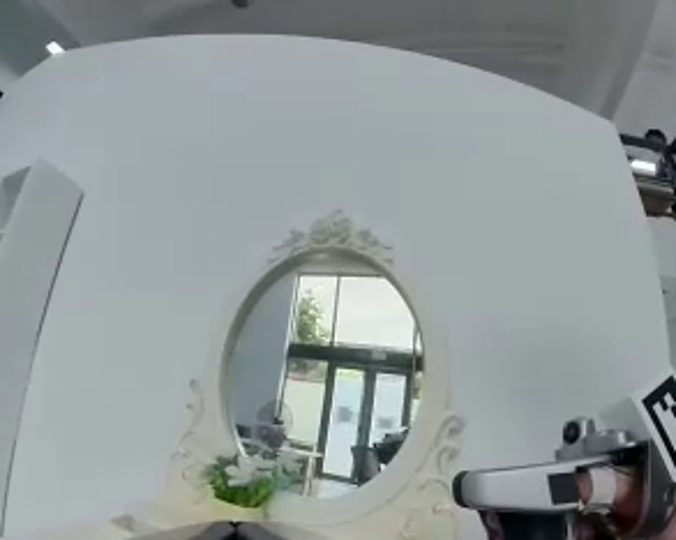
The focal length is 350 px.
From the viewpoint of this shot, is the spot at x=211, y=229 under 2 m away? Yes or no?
Yes
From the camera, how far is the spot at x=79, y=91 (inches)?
The spot at x=79, y=91 sits about 69.0 in away.
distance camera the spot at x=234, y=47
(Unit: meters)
The depth is 1.464 m.
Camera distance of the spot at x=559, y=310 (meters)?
That's 0.755 m.
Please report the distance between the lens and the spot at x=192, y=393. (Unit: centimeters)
Estimated at 76.0 cm.
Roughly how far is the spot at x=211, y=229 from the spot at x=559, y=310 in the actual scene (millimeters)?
Straight line: 921 mm.
